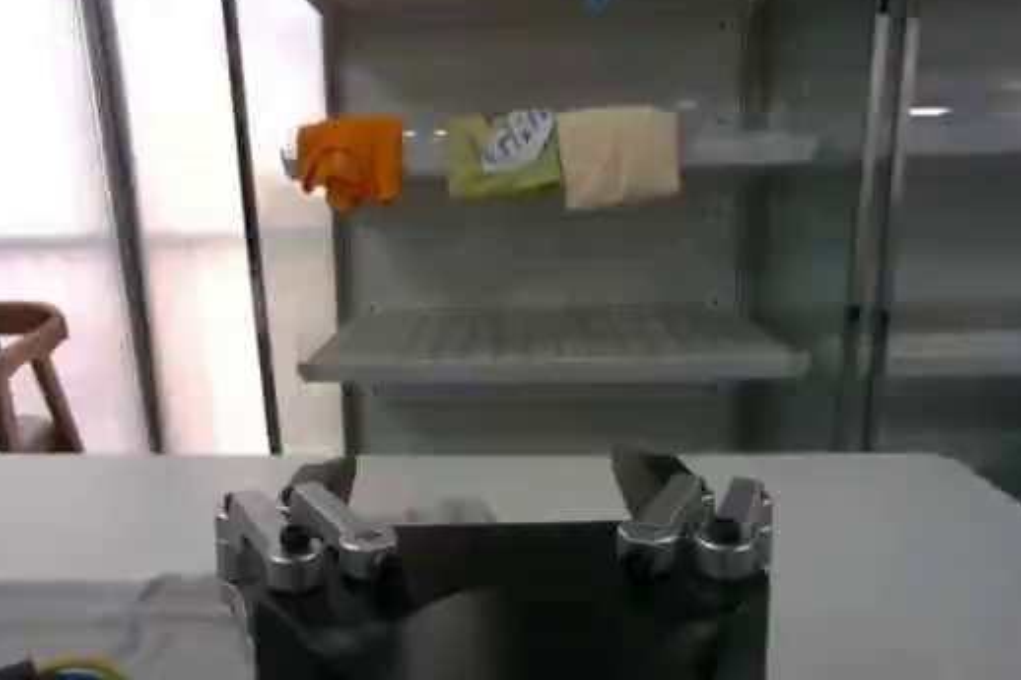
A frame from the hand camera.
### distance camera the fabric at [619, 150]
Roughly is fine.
I'd estimate 1061 mm.

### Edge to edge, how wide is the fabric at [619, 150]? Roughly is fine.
Approximately 184 mm.

